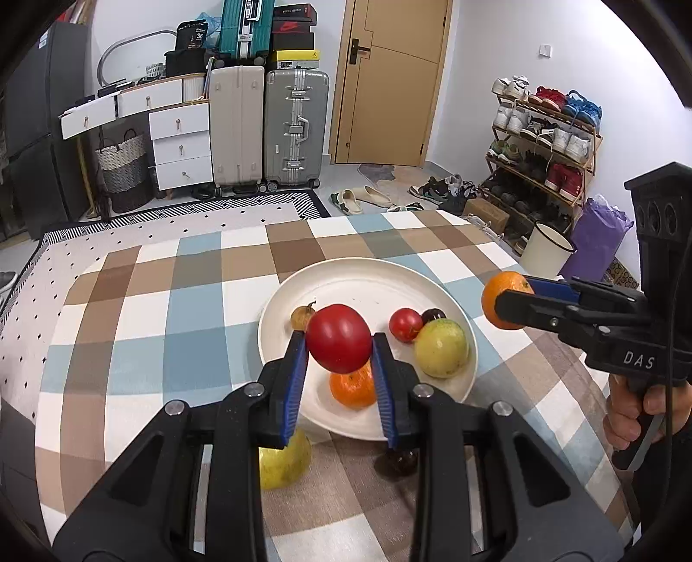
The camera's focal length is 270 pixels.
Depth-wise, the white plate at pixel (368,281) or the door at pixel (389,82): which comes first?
The white plate

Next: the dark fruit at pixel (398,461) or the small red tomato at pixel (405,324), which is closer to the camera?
The dark fruit

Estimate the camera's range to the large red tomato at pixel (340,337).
0.108 m

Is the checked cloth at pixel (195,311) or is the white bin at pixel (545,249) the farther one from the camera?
The white bin

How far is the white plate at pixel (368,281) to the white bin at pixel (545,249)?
1.087 m

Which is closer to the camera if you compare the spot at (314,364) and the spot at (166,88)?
The spot at (314,364)

